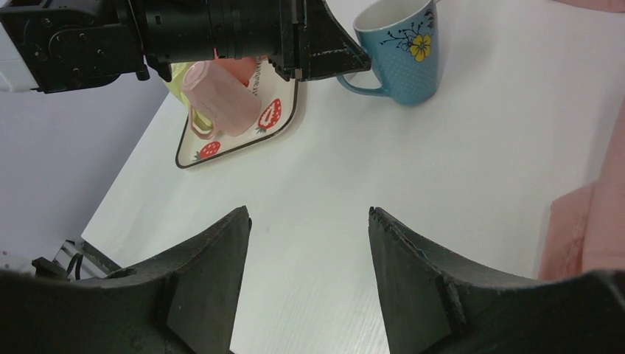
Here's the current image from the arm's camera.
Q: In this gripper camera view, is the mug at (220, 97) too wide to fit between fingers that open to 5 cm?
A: yes
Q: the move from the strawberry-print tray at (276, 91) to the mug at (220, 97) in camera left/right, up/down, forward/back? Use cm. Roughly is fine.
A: left by 8 cm, down by 3 cm, back by 6 cm
